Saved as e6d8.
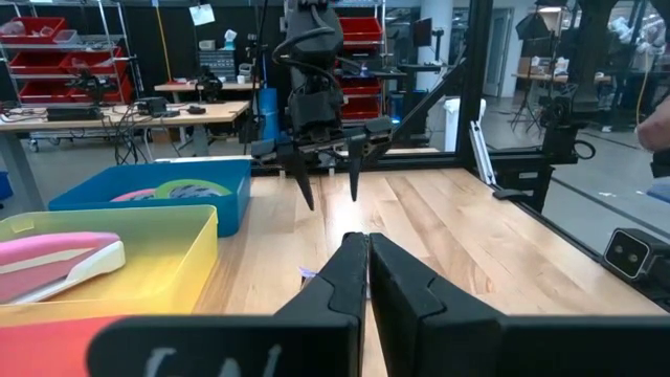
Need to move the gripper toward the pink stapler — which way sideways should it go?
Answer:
left
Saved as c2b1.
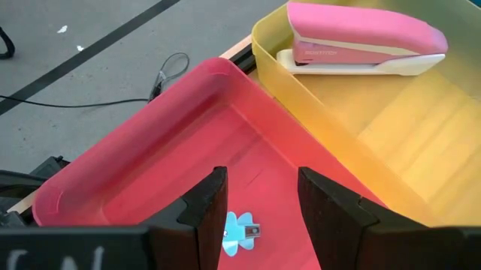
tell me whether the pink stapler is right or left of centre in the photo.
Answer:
right
